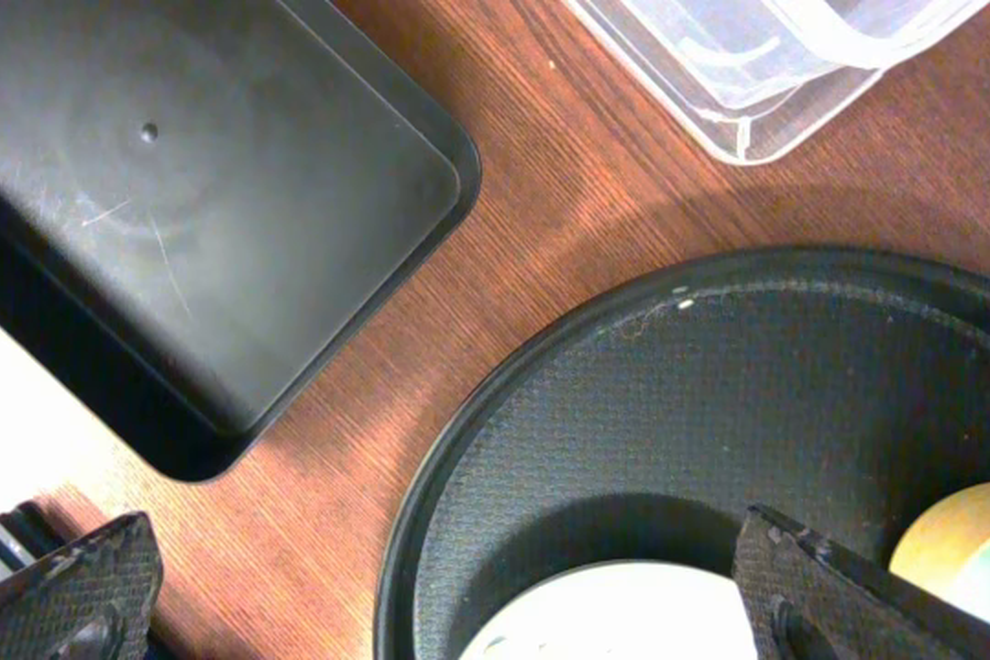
The approach depth from the fingertips to the black tray at x=803, y=382 is about 15.6 centimetres.
The sideways correction needed to align the end effector with the black tray at x=803, y=382 is 15.6 centimetres to the right.
